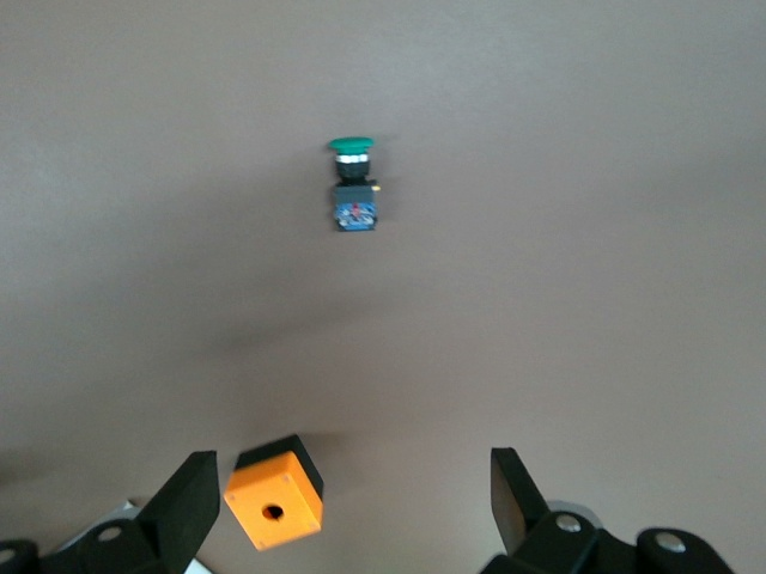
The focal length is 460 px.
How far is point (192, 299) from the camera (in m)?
0.451
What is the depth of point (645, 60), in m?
0.395
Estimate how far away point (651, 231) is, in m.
0.447
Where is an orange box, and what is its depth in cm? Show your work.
Position in the image: (272, 495)
Edges: (258, 447), (291, 539)
Size in pixels = sqrt((291 - 258)^2 + (539 - 447)^2) = 98 px
Actual size: about 9.9 cm
Distance from the camera = focal length * actual size / size in pixels = 460 * 9.9 / 98 = 46.5 cm
